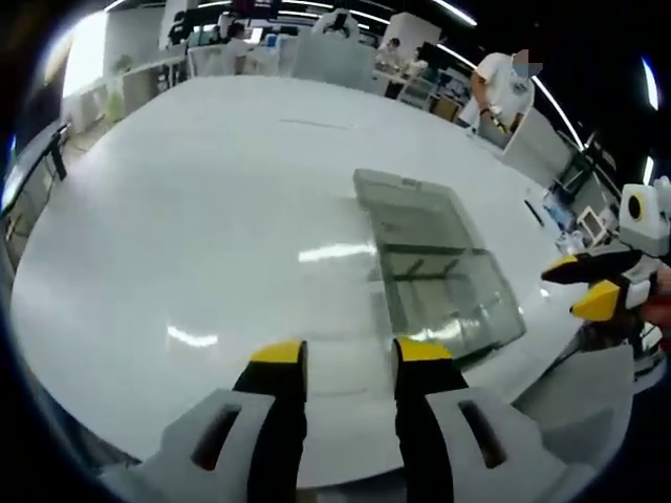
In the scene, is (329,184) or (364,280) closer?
(364,280)

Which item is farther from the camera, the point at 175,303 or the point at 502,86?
the point at 502,86

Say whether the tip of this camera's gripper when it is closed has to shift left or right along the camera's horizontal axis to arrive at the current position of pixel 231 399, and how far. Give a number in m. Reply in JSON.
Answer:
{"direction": "left", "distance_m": 0.034}

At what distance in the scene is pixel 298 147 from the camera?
35.9cm

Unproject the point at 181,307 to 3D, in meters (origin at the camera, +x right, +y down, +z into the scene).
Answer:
(-0.142, 0.055, 0.151)

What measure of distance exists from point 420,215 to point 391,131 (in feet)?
1.280

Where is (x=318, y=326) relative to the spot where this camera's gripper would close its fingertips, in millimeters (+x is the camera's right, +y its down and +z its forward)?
(-20, 19, 57)

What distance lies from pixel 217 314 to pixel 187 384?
2.69 inches

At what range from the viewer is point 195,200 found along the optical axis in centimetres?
22.7

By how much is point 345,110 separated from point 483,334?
0.638 meters

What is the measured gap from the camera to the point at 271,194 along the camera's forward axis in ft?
0.874

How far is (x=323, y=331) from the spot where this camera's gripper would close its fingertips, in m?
0.062

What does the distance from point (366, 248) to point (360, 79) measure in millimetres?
1174

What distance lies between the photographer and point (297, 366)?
0.265ft

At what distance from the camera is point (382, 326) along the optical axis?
195mm

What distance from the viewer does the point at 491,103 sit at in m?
0.929

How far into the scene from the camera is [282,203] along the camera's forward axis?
0.261m

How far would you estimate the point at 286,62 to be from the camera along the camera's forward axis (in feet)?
2.794

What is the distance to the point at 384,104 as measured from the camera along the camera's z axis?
31.51 inches

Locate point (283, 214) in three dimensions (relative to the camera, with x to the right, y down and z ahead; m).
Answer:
(-0.071, -0.035, 0.250)

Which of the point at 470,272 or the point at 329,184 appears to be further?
the point at 329,184

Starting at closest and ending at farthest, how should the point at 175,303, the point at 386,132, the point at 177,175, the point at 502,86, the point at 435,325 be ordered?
the point at 175,303, the point at 435,325, the point at 177,175, the point at 386,132, the point at 502,86

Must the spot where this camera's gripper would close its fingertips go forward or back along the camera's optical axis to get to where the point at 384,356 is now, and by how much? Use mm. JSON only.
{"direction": "forward", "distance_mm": 52}

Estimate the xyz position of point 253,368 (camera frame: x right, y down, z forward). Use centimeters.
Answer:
(-3.7, 5.0, 7.5)

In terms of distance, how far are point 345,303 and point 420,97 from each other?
3206mm

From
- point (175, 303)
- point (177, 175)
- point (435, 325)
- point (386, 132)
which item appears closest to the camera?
point (175, 303)

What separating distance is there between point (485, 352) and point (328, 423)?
14.6cm
